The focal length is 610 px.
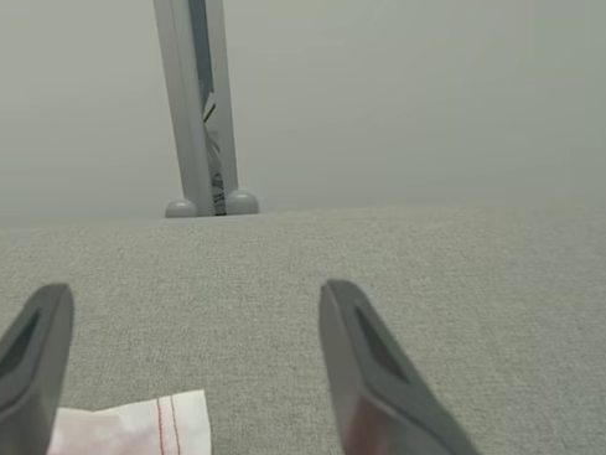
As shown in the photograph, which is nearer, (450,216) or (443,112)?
(450,216)

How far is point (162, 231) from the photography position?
1.359 feet

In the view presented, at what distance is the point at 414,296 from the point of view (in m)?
0.327

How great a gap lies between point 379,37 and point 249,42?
0.132 meters

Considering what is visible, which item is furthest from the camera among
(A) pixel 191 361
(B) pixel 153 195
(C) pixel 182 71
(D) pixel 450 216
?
(B) pixel 153 195

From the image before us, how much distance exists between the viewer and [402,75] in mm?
676

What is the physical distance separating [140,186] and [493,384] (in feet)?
1.749

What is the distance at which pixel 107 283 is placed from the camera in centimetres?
34.4

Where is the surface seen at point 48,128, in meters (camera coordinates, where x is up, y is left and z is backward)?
(0.116, 0.291, -0.668)

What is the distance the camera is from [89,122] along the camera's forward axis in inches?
26.39

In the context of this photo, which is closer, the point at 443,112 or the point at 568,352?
the point at 568,352

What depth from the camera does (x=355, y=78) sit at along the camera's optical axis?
0.677 metres

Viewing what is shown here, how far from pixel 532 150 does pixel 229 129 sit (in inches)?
13.02

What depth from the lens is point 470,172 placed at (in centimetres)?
73.8

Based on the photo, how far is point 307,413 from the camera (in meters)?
0.253

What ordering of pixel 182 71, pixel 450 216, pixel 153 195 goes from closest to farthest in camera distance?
pixel 450 216 → pixel 182 71 → pixel 153 195

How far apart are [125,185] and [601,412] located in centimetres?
57.2

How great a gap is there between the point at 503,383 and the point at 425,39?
1.528 ft

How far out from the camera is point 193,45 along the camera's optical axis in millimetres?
649

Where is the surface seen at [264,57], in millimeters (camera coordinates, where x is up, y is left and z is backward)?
(181, 43, -660)

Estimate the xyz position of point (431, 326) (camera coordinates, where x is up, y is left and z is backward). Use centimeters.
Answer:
(-4.7, -5.9, -30.5)

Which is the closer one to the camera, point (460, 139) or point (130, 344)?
point (130, 344)

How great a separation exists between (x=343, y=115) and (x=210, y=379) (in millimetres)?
477
